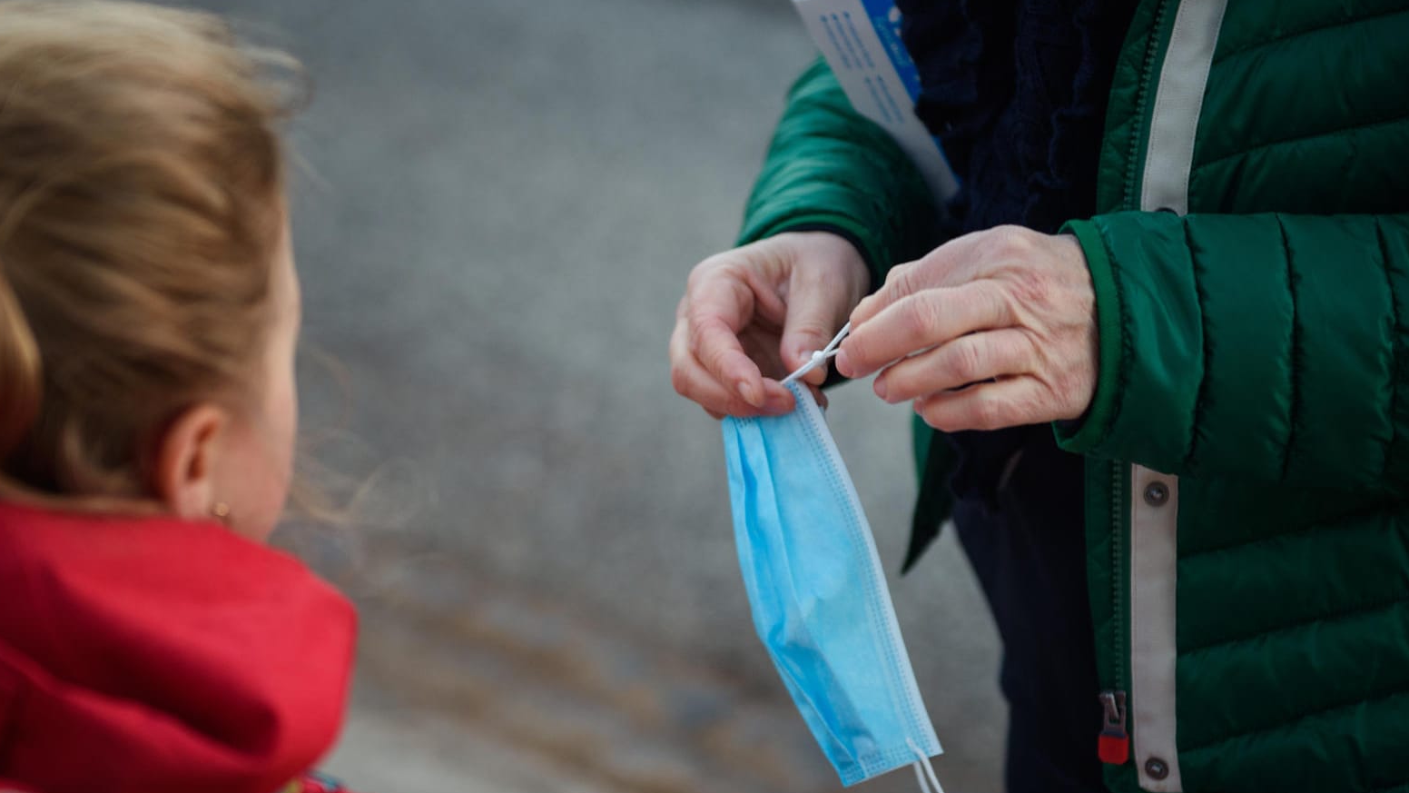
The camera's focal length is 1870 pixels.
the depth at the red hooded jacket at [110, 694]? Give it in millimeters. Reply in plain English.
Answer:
The distance from the camera to the red hooded jacket at [110, 694] is 628 millimeters.
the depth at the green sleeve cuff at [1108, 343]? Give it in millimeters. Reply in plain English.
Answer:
The distance from the camera to the green sleeve cuff at [1108, 343] is 737 millimeters.
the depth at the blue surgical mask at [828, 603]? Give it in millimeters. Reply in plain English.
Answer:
The distance from the camera to the blue surgical mask at [828, 603] is 858 millimeters.
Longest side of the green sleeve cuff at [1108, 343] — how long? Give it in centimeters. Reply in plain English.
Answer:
The span of the green sleeve cuff at [1108, 343] along its longest direction is 8.9 centimeters.
